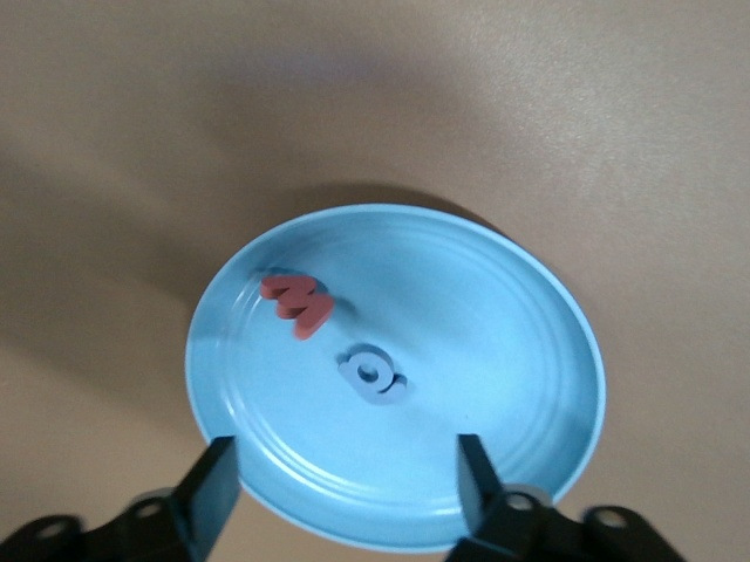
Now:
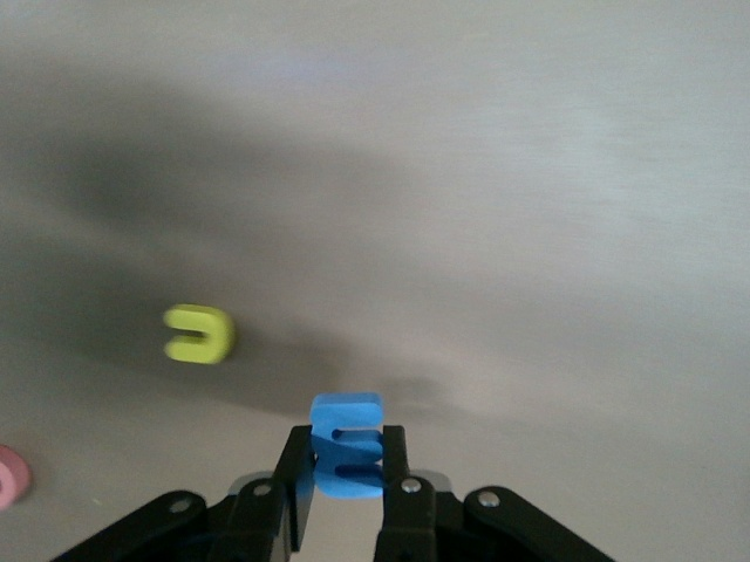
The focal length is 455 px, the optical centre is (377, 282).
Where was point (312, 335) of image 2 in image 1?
out of view
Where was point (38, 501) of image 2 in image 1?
out of view
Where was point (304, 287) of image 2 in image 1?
out of view
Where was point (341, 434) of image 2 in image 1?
moved
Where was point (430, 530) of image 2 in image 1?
on the gripper
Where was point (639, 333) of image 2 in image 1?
[22, 137]
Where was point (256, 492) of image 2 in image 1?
on the gripper
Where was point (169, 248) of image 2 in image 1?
out of view
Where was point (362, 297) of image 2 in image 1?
out of view
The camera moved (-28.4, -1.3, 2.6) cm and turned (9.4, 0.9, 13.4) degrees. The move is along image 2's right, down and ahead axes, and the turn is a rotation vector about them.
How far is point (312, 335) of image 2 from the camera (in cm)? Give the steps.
In image 1: out of view, so can't triangulate
Depth by eye ≈ 19.1 cm
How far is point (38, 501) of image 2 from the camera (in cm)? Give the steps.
In image 1: out of view, so can't triangulate
Depth by eye ≈ 21.9 cm
